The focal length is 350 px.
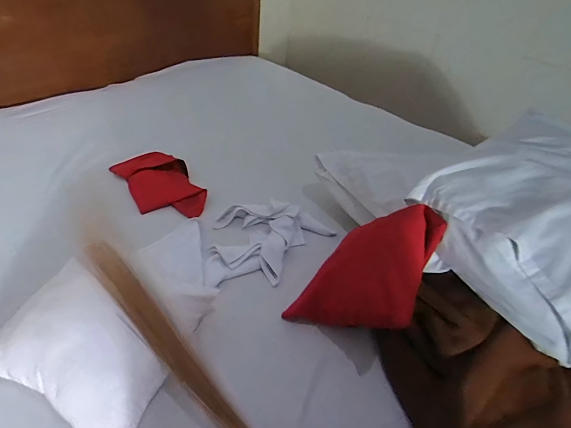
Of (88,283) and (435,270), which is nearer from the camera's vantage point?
(88,283)

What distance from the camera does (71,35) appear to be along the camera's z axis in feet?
4.12

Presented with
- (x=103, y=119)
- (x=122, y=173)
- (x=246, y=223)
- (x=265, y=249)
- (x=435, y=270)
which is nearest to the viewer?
(x=435, y=270)

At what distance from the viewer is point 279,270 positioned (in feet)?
2.54

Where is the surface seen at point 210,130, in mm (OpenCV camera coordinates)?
(-273, -304, 1276)

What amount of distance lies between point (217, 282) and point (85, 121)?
955 mm

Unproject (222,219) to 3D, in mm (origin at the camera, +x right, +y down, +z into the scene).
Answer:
(-160, 14, 893)

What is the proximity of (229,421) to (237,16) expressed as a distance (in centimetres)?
188.8

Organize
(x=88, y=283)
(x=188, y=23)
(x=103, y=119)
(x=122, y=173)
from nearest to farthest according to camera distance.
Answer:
(x=88, y=283) → (x=122, y=173) → (x=103, y=119) → (x=188, y=23)

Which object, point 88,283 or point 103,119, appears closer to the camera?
point 88,283

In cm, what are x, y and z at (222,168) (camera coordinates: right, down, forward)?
(-23.5, -16.9, 129.8)

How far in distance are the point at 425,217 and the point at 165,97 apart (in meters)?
1.11

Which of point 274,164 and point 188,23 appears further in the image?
point 188,23

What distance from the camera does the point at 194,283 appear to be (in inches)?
28.19

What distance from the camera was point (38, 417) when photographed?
1.724ft

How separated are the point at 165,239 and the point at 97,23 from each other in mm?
952

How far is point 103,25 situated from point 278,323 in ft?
4.12

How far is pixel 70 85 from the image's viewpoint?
1.34 metres

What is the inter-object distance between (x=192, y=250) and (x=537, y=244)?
0.67 m

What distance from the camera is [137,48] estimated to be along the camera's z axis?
1369mm

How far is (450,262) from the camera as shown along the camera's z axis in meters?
0.63

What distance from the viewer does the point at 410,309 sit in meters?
0.53

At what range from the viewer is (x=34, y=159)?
3.620 feet
